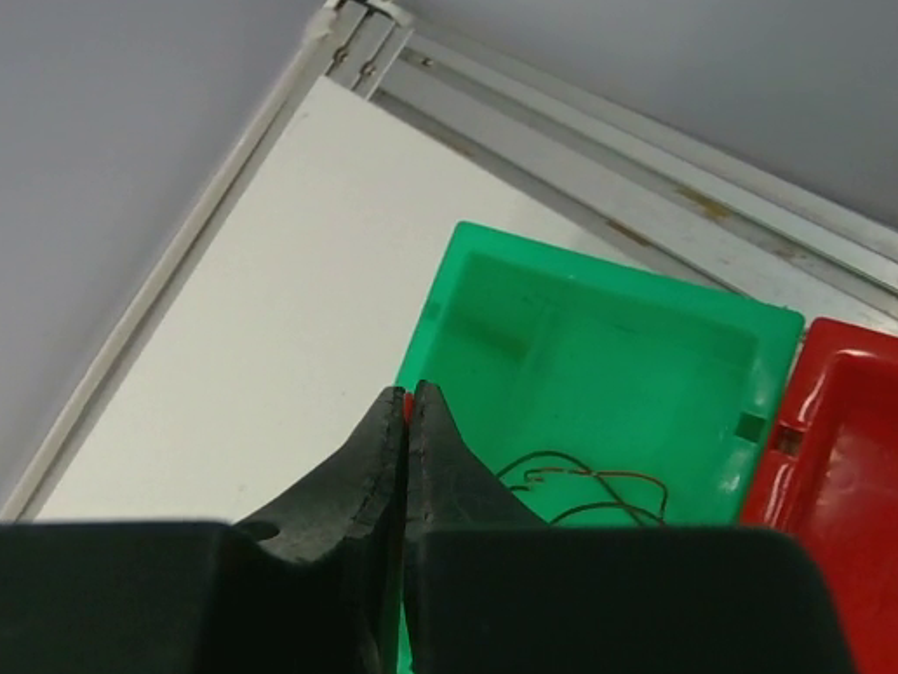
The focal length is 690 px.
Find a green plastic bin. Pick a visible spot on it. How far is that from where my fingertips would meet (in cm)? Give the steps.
Where the fingertips would meet: pixel (412, 403), depth ~ 14.9 cm
Green plastic bin: pixel (604, 363), depth ~ 28.6 cm
Ahead = object depth - fingertip depth = 28.6 - 14.9 = 13.7 cm
Right of the fingertips ~ 7.5 cm
Down from the fingertips ~ 0.1 cm
Straight-line distance = sqrt(ahead**2 + right**2 + down**2) = sqrt(13.7**2 + 7.5**2 + 0.1**2) = 15.6 cm
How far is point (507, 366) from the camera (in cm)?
29.0
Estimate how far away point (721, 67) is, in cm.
26.9
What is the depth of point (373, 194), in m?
0.383
